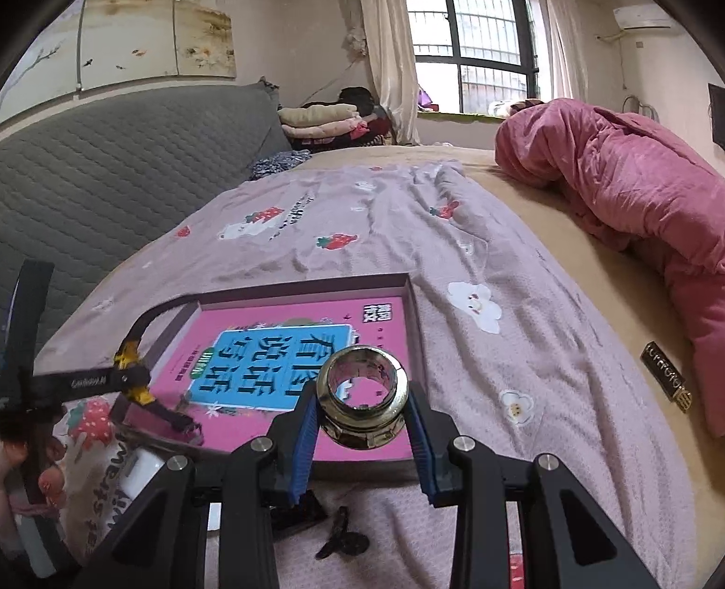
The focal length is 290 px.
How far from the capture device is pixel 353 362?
0.394 feet

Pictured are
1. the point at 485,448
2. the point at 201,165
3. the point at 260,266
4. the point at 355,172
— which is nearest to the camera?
the point at 485,448

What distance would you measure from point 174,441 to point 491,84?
12.858ft

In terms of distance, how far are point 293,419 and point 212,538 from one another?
0.520ft

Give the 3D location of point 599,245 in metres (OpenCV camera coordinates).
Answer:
(0.499, -0.116, 0.449)

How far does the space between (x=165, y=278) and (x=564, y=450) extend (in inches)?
25.77

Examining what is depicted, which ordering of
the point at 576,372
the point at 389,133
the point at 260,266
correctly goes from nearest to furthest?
the point at 576,372 < the point at 260,266 < the point at 389,133

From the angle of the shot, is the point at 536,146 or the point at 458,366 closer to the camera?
the point at 458,366

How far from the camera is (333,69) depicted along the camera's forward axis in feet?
6.89

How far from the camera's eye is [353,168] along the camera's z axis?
2.996 ft

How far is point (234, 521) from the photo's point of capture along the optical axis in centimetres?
4.3

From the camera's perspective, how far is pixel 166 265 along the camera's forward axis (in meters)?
0.52

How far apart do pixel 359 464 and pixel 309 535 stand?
0.231ft

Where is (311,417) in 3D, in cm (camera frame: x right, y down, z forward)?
(-1.8, 4.4, 9.5)

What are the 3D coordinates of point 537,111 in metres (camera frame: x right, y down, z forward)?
(0.504, -0.548, 0.595)

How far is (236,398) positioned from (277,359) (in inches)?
2.36

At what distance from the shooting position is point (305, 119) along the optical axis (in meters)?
1.61

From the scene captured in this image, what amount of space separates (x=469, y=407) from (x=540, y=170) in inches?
29.63

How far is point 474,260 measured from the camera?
1.353ft

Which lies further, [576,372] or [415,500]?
[576,372]

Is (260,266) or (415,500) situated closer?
(415,500)

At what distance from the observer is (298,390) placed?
0.24m

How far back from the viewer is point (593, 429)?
0.17m
